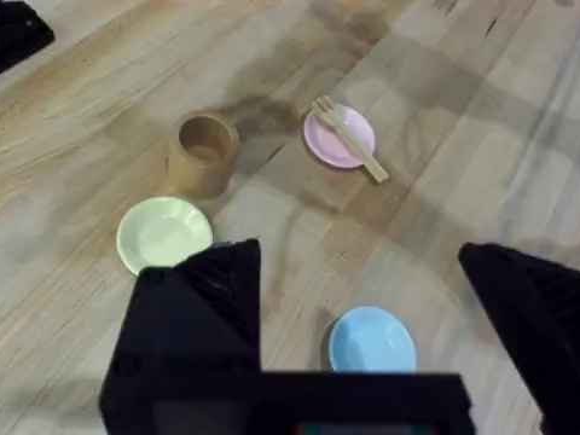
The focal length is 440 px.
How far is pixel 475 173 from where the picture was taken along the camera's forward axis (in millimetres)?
514

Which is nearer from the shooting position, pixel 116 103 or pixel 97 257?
pixel 97 257

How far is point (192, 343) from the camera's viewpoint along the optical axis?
142mm

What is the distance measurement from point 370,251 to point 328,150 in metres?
0.12

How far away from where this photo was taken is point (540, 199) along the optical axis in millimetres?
525

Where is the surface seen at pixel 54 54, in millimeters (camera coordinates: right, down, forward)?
(-234, -162, 426)

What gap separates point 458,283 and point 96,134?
0.38 m

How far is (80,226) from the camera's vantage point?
1.192ft

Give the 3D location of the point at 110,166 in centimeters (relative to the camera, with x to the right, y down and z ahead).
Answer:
(-16.4, -4.7, 39.4)

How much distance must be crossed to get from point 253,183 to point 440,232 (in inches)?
7.91

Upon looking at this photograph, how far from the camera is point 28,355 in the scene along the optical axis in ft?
1.03

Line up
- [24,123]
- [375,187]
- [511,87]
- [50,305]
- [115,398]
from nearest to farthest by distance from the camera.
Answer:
[115,398] < [50,305] < [24,123] < [375,187] < [511,87]

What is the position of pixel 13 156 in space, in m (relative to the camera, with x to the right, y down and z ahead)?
(-0.242, -0.054, 0.372)

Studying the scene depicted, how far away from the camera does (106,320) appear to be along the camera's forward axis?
339mm

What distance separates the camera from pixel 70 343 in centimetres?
32.5

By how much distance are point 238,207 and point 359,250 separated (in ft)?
0.41

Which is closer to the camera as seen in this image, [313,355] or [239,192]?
[313,355]

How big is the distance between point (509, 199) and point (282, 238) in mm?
275

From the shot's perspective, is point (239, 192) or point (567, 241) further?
point (567, 241)

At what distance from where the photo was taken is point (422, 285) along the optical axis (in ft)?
1.42

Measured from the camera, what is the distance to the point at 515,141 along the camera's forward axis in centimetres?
55.5

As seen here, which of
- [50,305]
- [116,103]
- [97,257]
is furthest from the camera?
[116,103]

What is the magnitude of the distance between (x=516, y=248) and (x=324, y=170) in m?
0.22
